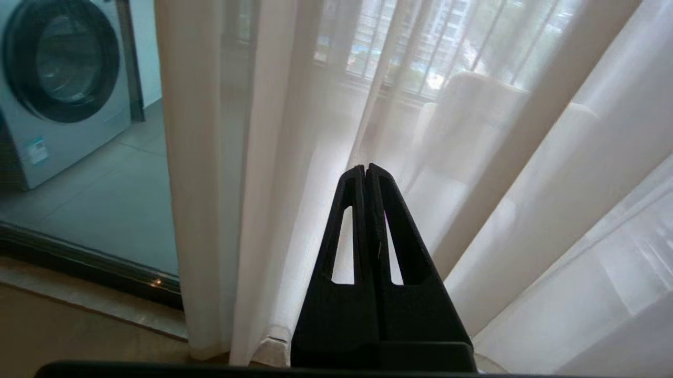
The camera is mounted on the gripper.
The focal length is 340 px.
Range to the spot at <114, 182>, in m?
1.206

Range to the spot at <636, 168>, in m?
0.449

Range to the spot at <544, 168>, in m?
0.487

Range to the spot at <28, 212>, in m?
1.044

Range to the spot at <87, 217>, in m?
1.082

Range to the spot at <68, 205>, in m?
1.099

